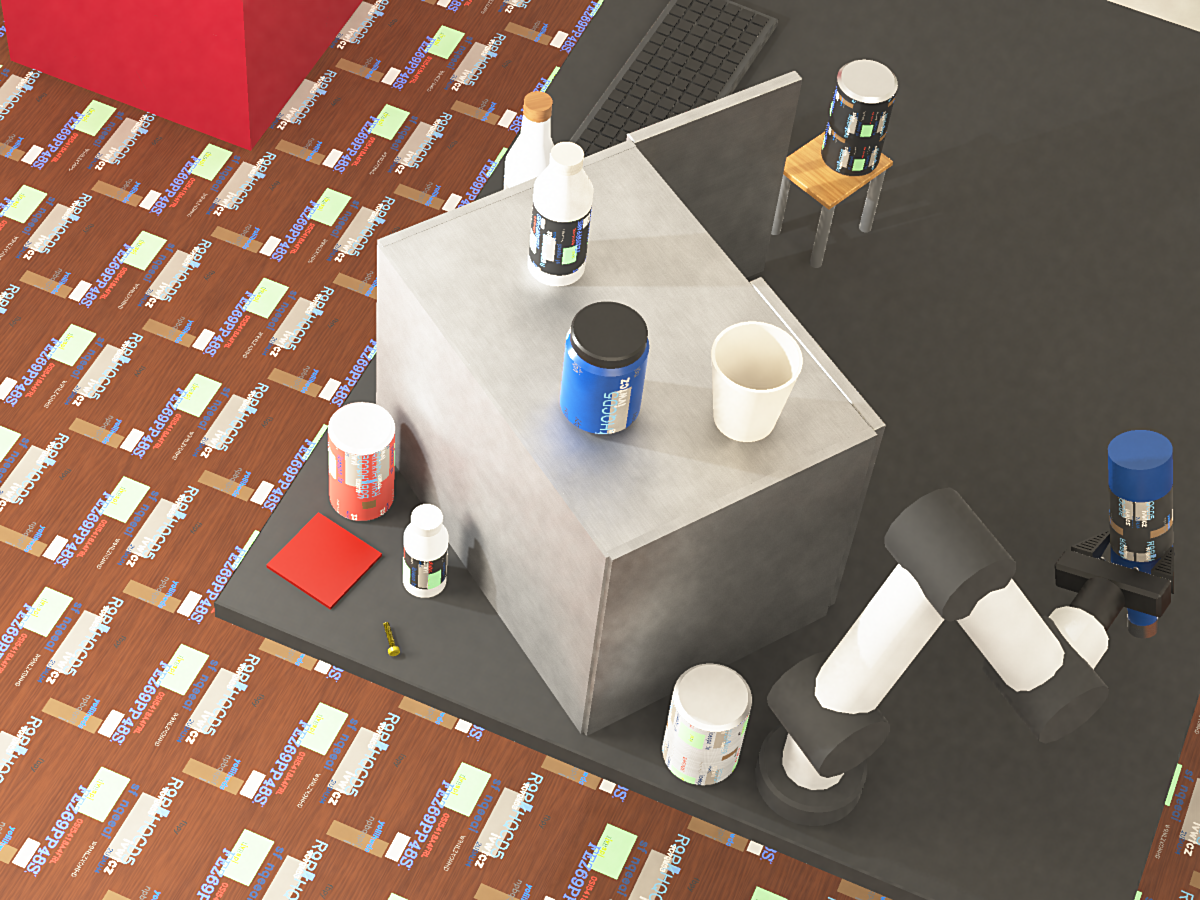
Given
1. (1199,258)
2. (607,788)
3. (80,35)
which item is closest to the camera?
(1199,258)

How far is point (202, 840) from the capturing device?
2.98 metres

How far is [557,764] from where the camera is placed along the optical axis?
10.133 ft

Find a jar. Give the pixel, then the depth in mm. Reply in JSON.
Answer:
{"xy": [604, 367], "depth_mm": 2062}

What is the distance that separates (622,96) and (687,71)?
93 mm

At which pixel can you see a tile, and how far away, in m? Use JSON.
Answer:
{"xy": [324, 560], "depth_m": 2.392}

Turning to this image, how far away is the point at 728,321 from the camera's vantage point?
7.325 ft

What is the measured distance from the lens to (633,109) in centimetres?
280.1

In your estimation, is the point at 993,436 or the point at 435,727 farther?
the point at 435,727

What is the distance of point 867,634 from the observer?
82.93 inches

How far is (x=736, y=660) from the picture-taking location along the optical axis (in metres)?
2.36

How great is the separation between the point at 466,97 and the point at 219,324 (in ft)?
2.00

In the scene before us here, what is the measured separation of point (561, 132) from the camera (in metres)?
2.79

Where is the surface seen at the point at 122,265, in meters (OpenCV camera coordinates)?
(-0.715, -0.276, 3.542)

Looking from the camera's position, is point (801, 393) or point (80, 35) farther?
point (80, 35)

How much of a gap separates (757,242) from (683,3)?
1.431ft

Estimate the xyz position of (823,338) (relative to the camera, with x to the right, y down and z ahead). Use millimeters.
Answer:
(248, -124, 2628)

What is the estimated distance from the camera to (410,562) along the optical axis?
7.677 ft

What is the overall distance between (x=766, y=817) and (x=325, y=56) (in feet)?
6.44
